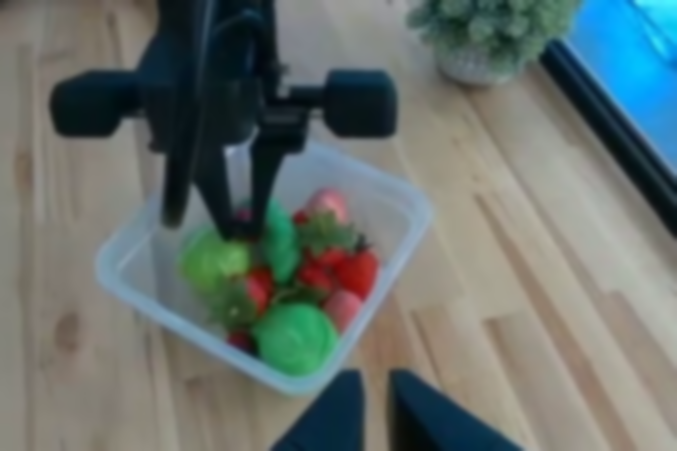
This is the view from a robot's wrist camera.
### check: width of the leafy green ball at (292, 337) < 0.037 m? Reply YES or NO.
NO

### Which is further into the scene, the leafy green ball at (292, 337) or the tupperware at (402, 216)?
The tupperware

